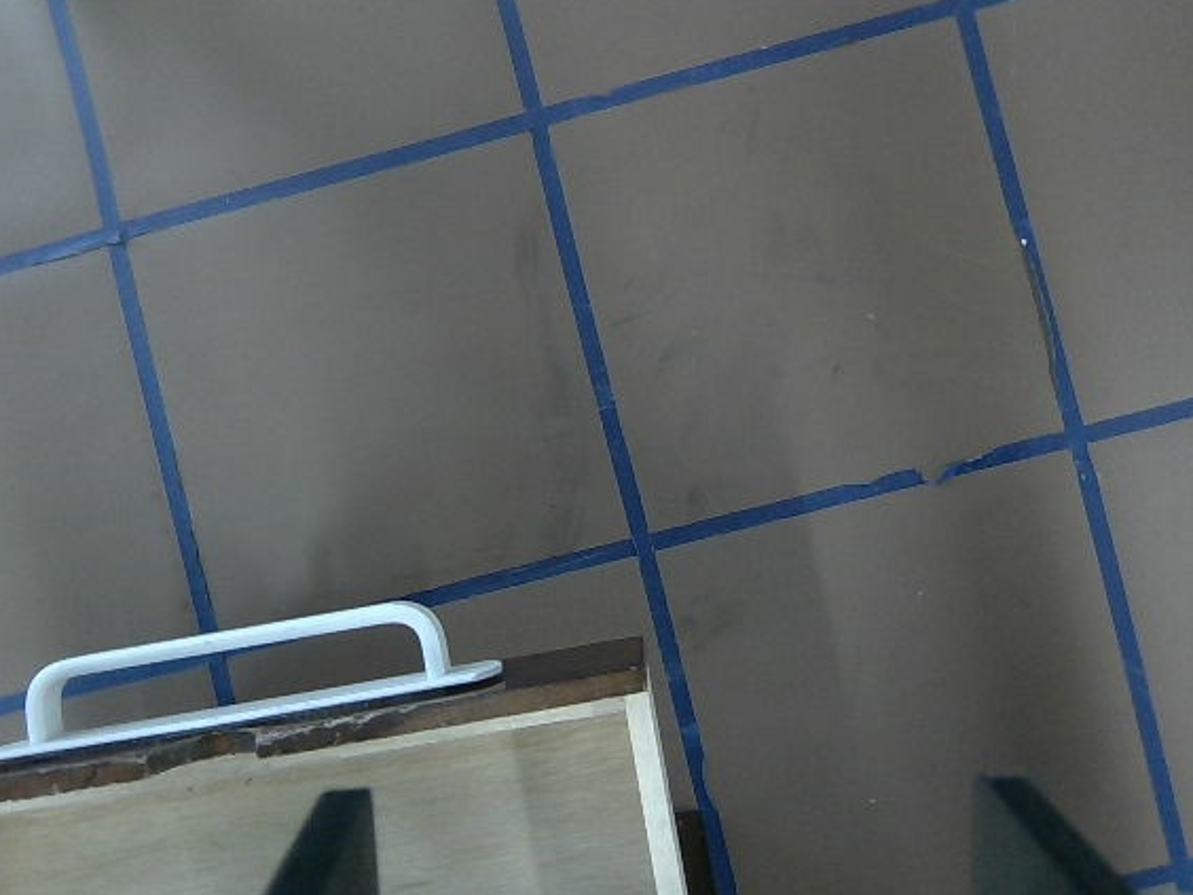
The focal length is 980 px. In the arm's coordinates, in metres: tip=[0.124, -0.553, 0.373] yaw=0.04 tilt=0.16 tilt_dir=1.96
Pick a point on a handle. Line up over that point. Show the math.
Handle: at (400, 612)
Where the gripper would land: (657, 584)
Error right in the image ~ -0.100 m
Error up in the image ~ 0.006 m, ignoring height (the point only appears below the landing spot because of the viewpoint)
Image right, in the arm's axes = (cos(yaw), sin(yaw)) = (cos(0.04), sin(0.04)) = (0.999, 0.040)
Image up, in the arm's axes = (-sin(yaw), cos(yaw)) = (-0.040, 0.999)
Move = error right * image right + error up * image up = -0.100 * (0.999, 0.040) + 0.006 * (-0.040, 0.999) = (-0.100, 0.002) m
New position = tip + move = (0.124, -0.553) + (-0.100, 0.002) = (0.024, -0.551) m
Distance to move = sqrt((-0.100)**2 + 0.002**2) = 0.100 m
Lined up before the move (within 0.02 m)? 0.100 >= 0.02, so no
